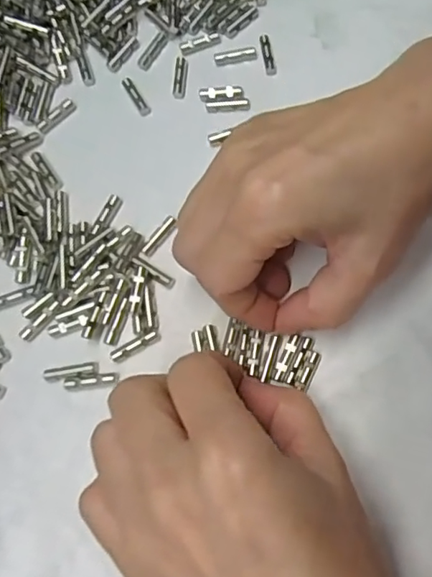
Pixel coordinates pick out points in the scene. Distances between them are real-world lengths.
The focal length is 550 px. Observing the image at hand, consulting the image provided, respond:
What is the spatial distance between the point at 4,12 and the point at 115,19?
0.172ft

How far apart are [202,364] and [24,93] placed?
0.572ft

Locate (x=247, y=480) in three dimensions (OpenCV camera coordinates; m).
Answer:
(0.010, 0.052, 0.151)

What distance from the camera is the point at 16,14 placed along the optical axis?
0.286 m

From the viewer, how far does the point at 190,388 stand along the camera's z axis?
0.174 m

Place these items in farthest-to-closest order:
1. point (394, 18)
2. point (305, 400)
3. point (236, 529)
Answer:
point (394, 18) > point (305, 400) > point (236, 529)

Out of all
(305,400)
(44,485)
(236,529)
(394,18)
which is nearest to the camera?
(236,529)

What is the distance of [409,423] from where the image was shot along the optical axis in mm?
205

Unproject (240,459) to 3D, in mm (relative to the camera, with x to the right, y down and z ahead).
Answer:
(8, 47, 154)

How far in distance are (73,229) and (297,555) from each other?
0.166m

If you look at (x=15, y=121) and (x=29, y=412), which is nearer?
(x=29, y=412)

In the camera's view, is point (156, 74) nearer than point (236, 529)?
No

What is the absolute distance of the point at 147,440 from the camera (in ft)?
0.565

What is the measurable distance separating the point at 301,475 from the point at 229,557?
0.099 feet

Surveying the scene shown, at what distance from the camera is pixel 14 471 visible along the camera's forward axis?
0.759ft

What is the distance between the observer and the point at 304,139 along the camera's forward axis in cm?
17.6

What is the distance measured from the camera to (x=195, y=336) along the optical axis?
0.751 ft

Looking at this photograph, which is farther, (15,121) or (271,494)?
(15,121)

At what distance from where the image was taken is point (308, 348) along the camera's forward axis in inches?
8.57

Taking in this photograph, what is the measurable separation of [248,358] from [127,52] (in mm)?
163

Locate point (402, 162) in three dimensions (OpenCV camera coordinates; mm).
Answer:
(61, -41, 169)

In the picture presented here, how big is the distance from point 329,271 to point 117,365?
3.80 inches

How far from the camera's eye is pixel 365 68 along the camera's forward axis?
253 mm
